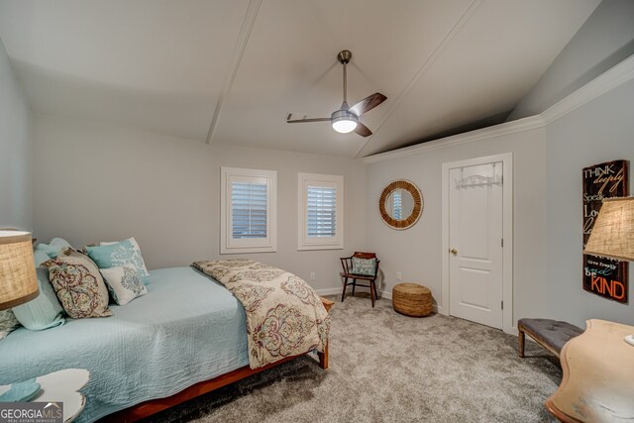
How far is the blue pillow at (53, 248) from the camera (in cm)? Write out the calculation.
Edge pixels: (37, 251), (68, 241)
Actual size ≈ 25.3 cm
Size in the image = √((68 - 37)² + (251 - 241)²) = 33 px
Focal length ≈ 260 px
Distance from the camera = focal length × actual size / size in the image = 260 × 25.3 / 33 = 199.3 cm
